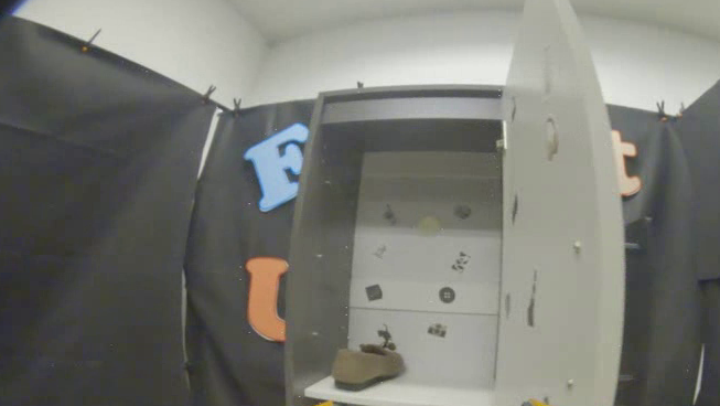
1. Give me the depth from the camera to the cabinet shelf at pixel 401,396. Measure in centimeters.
About 51.8 centimeters
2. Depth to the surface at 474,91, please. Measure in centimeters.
About 65.2 centimeters
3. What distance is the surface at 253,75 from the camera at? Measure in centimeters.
About 190.5 centimeters
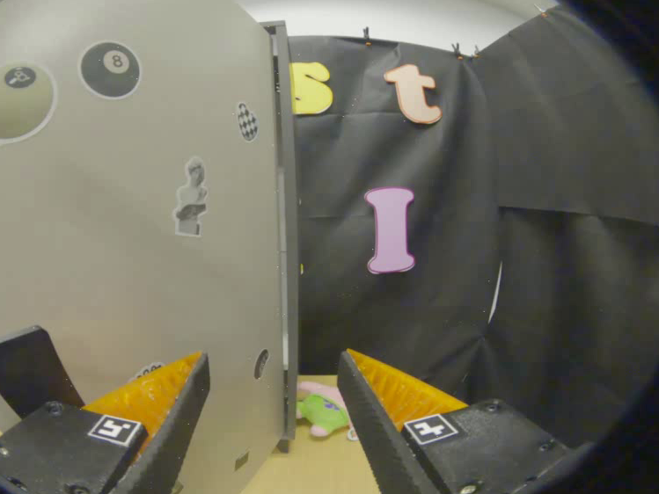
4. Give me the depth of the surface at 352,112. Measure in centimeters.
About 77.4 centimeters
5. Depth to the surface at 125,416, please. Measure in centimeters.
About 6.6 centimeters
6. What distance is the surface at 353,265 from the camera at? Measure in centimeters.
About 87.3 centimeters
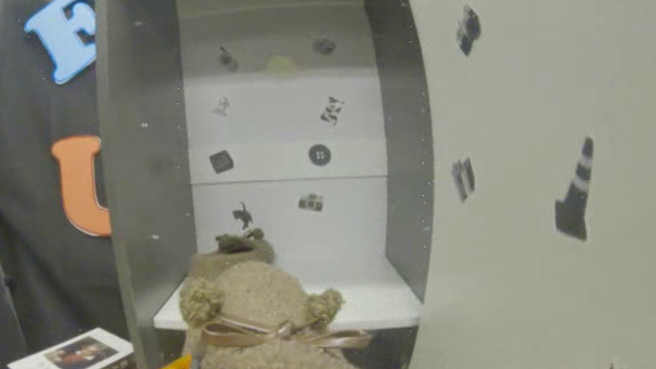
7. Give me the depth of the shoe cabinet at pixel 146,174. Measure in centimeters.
About 42.3 centimeters
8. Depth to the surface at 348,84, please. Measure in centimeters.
About 63.7 centimeters
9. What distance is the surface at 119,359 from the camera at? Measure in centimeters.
About 56.6 centimeters
